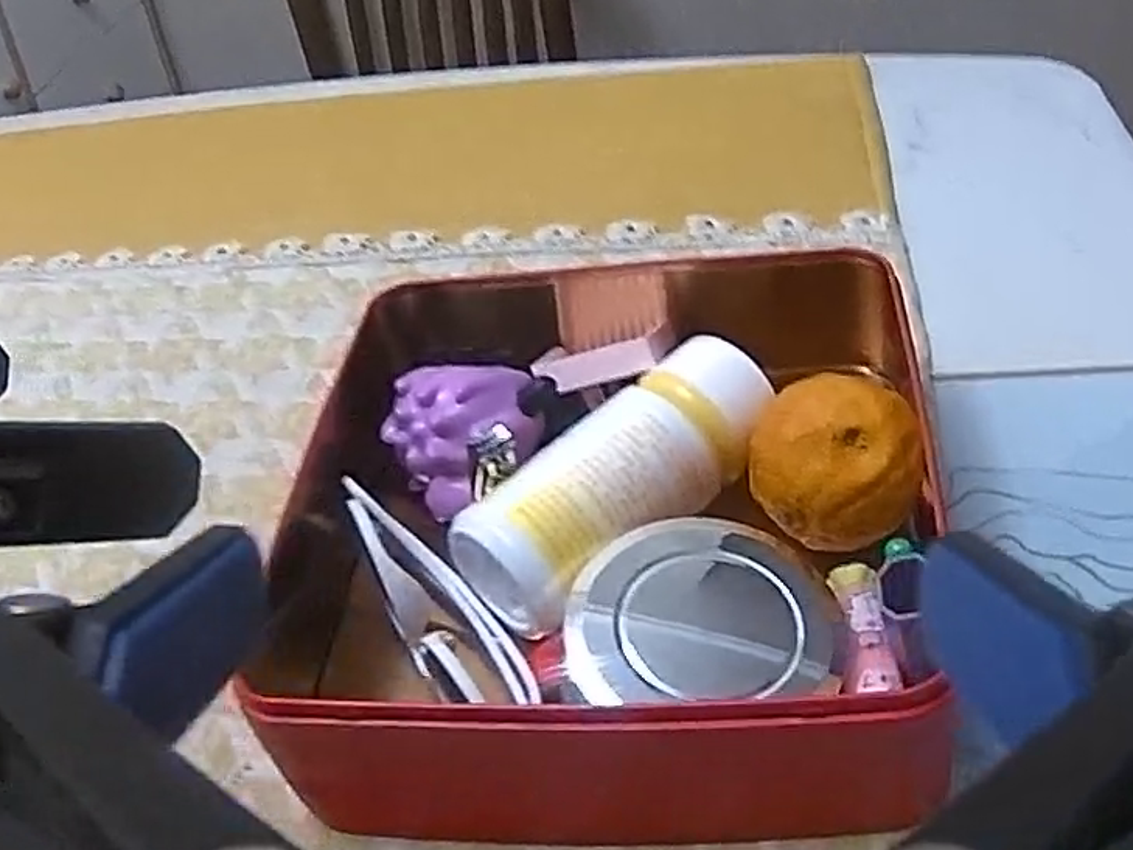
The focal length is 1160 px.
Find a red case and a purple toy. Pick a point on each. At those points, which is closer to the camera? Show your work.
Red case: at (375, 766), depth ~ 27.1 cm
Purple toy: at (445, 403), depth ~ 36.7 cm
Depths: 27.1 < 36.7
Closer: red case
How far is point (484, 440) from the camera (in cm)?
36.3
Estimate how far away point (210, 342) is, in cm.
51.2
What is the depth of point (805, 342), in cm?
40.9
